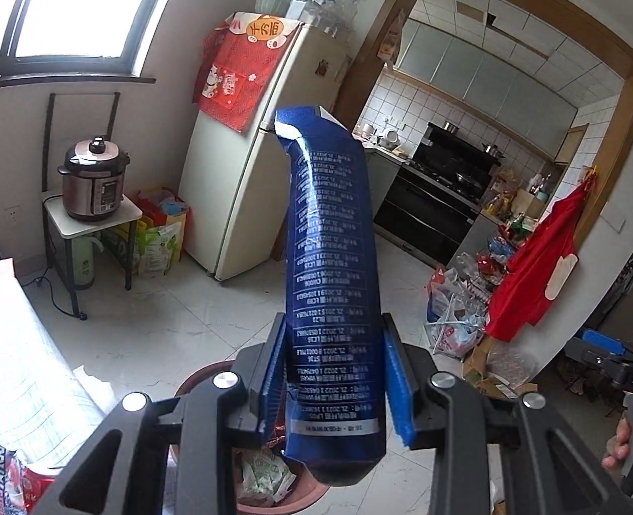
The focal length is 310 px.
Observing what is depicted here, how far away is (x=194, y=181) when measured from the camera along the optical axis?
1522mm

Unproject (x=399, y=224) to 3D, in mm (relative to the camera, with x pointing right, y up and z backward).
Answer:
(850, 337, -3098)

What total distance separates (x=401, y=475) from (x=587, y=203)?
166.3 cm

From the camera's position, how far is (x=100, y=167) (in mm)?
856

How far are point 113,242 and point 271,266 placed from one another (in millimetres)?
1015

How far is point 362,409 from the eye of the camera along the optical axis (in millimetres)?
95

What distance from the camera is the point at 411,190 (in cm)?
292.1

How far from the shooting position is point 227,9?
3.864 ft

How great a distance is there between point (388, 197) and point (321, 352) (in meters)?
3.11

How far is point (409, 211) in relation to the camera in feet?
9.83

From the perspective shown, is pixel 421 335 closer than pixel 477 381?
No

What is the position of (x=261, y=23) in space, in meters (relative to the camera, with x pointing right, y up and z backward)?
(-0.267, 1.050, -1.085)

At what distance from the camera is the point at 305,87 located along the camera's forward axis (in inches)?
49.13

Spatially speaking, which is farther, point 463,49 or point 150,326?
point 463,49

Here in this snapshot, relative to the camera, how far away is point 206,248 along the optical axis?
1.61m

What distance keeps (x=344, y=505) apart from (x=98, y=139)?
165.0cm

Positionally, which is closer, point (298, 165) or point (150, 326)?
point (298, 165)

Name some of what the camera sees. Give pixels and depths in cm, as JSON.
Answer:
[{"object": "dark blue carton", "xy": [329, 277], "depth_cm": 10.9}]
